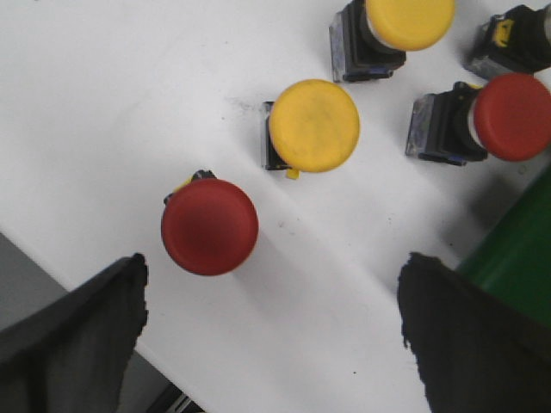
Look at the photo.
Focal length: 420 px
**Using depth, how far is the yellow button at (x=314, y=125) from the spot at pixel (x=386, y=329)?**
approx. 0.150 metres

**Find which of the red button at (x=208, y=225) and the spot at pixel (x=149, y=84) lies farther from the camera.**
the spot at pixel (x=149, y=84)

**What's the z-distance of the yellow button at (x=314, y=125) from the camera?**
approx. 0.172 metres

**Measure how far the spot at pixel (x=47, y=244) and the spot at pixel (x=509, y=378) are from each other.**
approx. 0.227 metres

**Answer this for the image: the spot at pixel (x=47, y=244) closer to the camera than the spot at pixel (x=509, y=378)? Yes or no?**
no

**Could you check if the spot at pixel (x=35, y=255) is closer to the camera than 0.15 metres? Yes or no?**
no

**How long would a straight line from the spot at pixel (x=24, y=376) to the red button at (x=208, y=225) be?**
approx. 0.105 metres

**Tell me the distance between the spot at pixel (x=210, y=289) and the spot at pixel (x=149, y=84).**
approx. 0.120 metres

